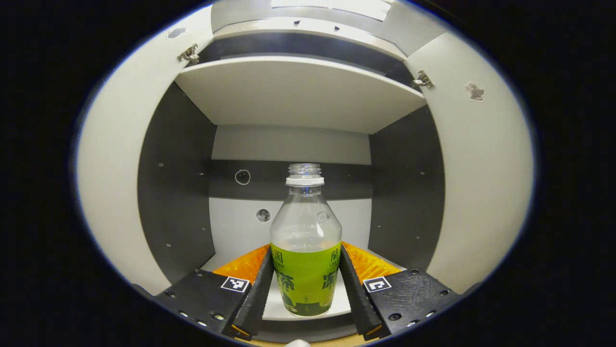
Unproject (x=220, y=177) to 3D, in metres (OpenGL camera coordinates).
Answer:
(-0.215, -0.005, -0.336)

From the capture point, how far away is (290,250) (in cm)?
10.0

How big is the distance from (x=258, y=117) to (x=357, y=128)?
0.905 feet

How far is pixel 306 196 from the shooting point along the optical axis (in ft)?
0.381

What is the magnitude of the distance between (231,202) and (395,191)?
402 millimetres

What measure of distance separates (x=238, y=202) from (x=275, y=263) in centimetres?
26.9

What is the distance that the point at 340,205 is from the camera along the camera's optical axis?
1.289ft

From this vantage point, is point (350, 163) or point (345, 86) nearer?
point (345, 86)

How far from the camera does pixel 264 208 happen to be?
0.352 meters

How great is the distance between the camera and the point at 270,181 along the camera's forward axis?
362mm

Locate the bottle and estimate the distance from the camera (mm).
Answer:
(305, 250), 98 mm

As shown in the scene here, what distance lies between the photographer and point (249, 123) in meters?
0.368

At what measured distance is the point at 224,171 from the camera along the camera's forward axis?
0.340m

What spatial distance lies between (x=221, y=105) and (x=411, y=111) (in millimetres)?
440

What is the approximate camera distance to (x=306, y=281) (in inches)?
3.83

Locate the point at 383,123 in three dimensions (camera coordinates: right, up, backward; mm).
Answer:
(208, 161, -361)

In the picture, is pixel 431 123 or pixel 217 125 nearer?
pixel 431 123

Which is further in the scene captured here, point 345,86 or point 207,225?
point 207,225
